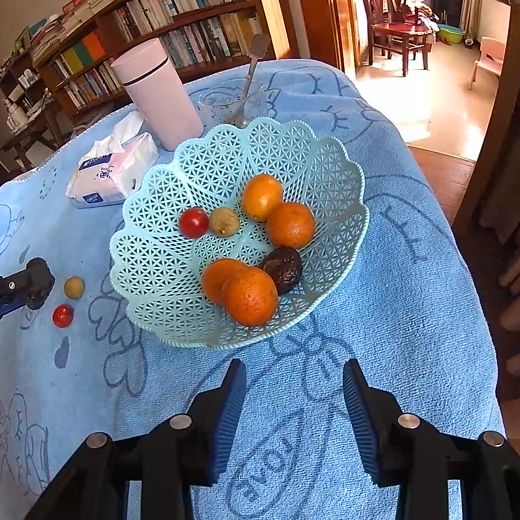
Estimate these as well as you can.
Which one, the dark fruit at pixel x=283, y=263 or the pink cup, is not the rightmost of the two?
the pink cup
If the arm was aimed at the red tomato at pixel x=194, y=220 but stopped at the dark fruit at pixel x=283, y=263, on which side of its target did it miss, right or left?
right
Drawing a vertical line through the small round tan fruit at pixel x=223, y=220, how many of the pink cup and the small round tan fruit at pixel x=223, y=220 lie strictly to its left in the picture: one or none?
one
